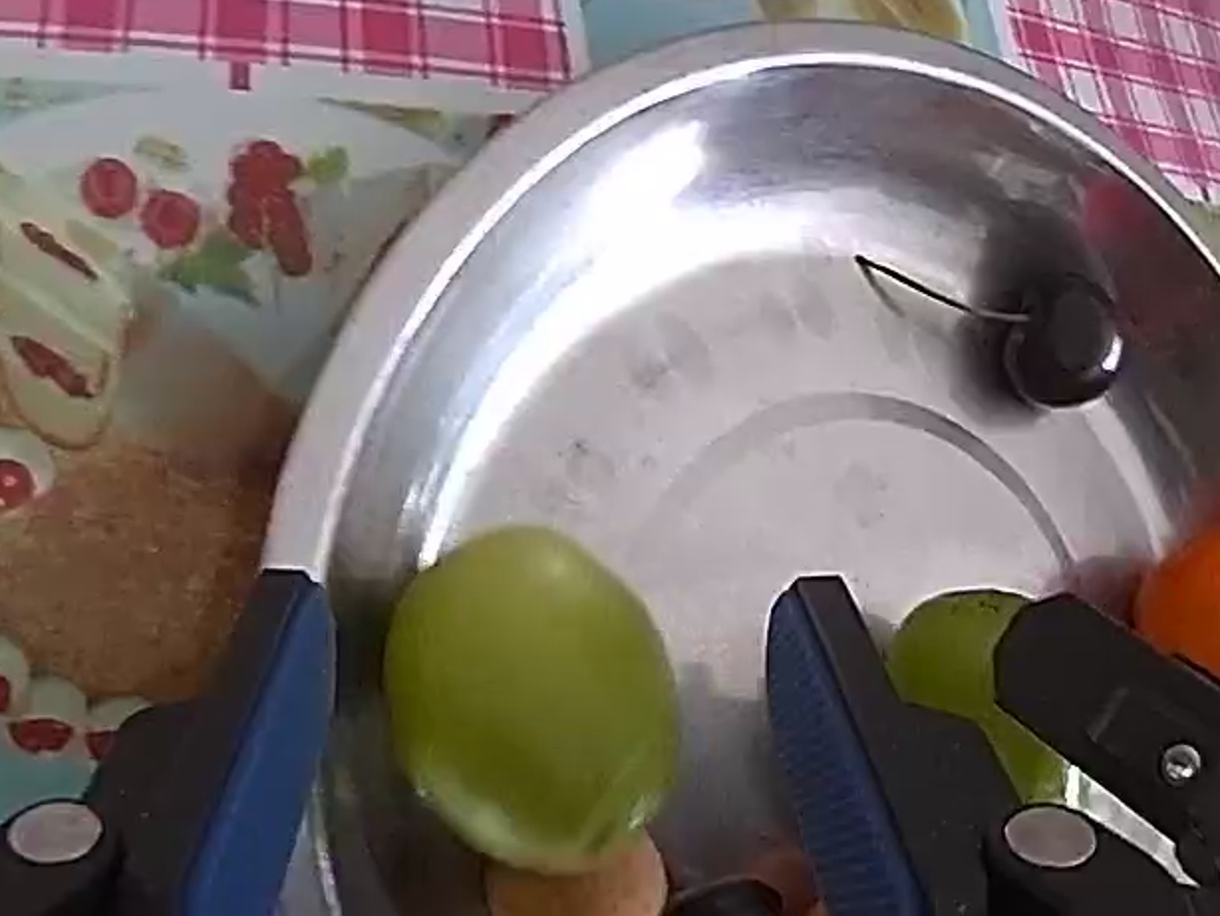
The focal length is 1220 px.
> Is it true or false that the stemmed cherry at pixel column 1064, row 340 lies on the side of the small brown fruit at pixel column 573, row 905 opposite the right?
False
> In a depth map coloured red for near and blue for far, would the stemmed cherry at pixel column 1064, row 340 be redder than the small brown fruit at pixel column 573, row 905?
No
> If the robot collected items in top-down order as shown in the photo, which of the small brown fruit at pixel column 573, row 905 or the green fruit at pixel column 533, row 700 would be collected earlier?
The green fruit
> Considering only the stemmed cherry at pixel column 1064, row 340 and the green fruit at pixel column 533, row 700, is the stemmed cherry at pixel column 1064, row 340 in the background or the foreground?
The background
